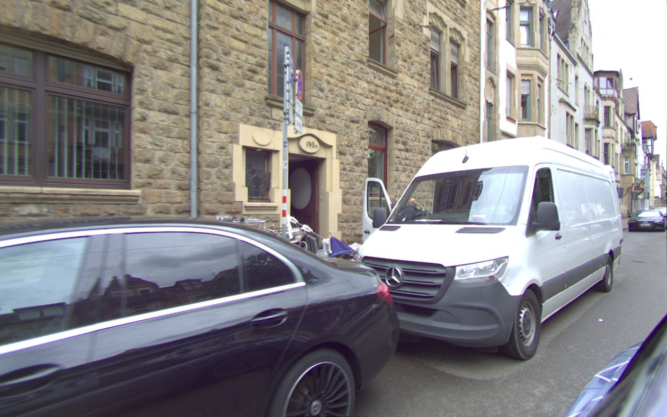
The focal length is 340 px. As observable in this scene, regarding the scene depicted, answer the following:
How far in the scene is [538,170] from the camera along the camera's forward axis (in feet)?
13.8

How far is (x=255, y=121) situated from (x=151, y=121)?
1790mm

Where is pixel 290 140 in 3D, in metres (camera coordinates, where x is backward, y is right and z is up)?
(-7.27, -0.81, 1.29)

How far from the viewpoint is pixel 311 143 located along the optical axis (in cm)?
751

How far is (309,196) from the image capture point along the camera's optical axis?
8.56m

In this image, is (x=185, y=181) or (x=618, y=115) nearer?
(x=185, y=181)

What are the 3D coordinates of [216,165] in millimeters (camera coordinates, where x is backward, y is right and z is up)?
(-6047, -1979, 664)

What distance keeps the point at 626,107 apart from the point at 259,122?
57.9 meters

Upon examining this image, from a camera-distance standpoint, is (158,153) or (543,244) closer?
(543,244)

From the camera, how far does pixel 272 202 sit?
22.3 feet

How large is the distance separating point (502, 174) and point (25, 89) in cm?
676

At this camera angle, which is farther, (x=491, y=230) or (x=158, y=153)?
(x=158, y=153)

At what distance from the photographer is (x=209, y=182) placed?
5947 mm

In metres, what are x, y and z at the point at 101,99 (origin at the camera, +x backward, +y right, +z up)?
(-5.27, -3.48, 1.54)

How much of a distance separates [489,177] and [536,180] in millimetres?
1148

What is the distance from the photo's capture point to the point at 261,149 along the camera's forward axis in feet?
22.6

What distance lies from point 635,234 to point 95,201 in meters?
25.6

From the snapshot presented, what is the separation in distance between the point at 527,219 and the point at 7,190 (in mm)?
6174

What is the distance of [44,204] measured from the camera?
461cm

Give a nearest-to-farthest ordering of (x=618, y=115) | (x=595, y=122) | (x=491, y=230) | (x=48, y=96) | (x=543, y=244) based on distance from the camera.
(x=491, y=230) → (x=543, y=244) → (x=48, y=96) → (x=595, y=122) → (x=618, y=115)

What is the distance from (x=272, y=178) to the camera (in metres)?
6.96

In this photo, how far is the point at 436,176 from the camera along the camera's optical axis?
4.87 meters

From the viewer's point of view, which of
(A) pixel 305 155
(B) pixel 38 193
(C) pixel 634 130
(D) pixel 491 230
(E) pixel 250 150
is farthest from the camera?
(C) pixel 634 130
